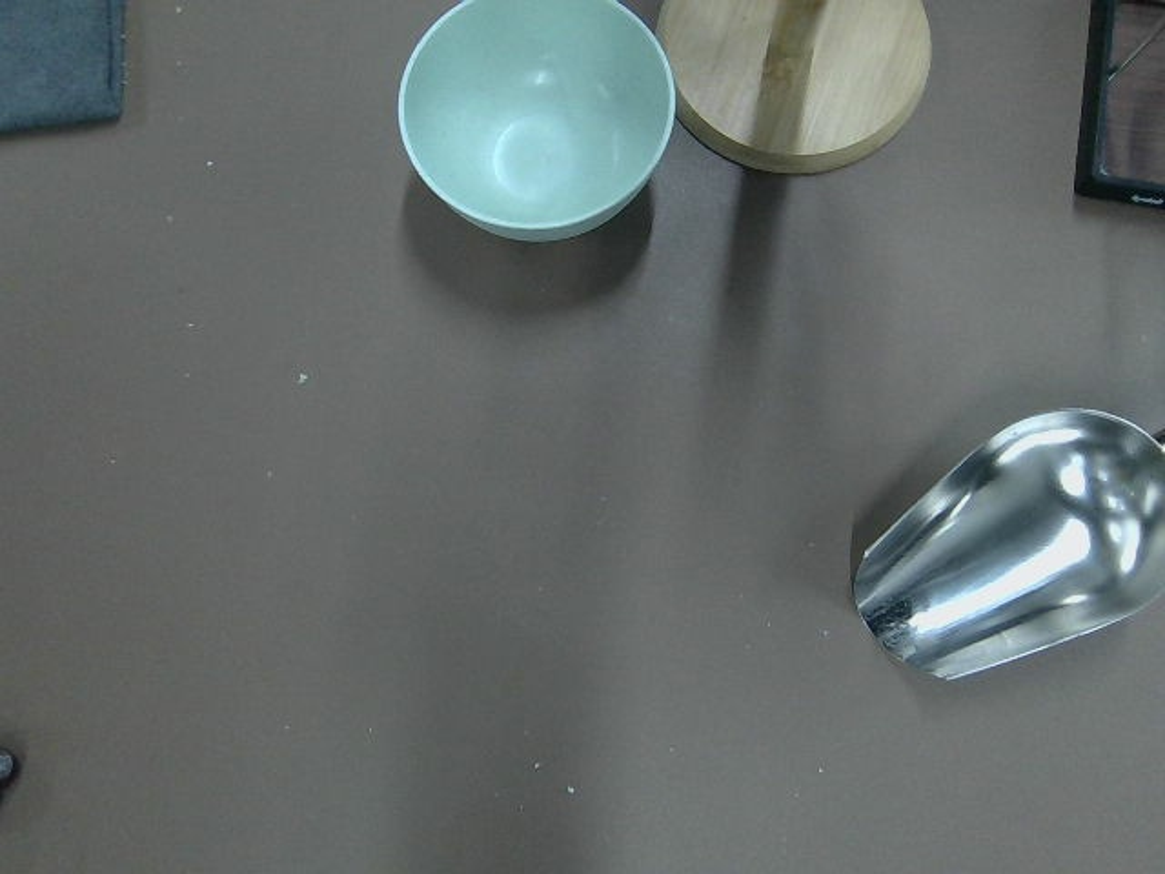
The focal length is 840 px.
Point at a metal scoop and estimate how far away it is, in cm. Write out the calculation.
Position in the image: (1033, 547)
Edges: (983, 444), (1056, 643)
Apparent span = √((1056 - 983)² + (643 - 444)²) = 212 px
Real span ≈ 9.4 cm
Distance = focal length × real span / apparent span = 840 × 9.4 / 212 = 37.2 cm
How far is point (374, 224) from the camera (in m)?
0.460
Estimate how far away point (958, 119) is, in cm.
46.1
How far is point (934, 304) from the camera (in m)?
0.441
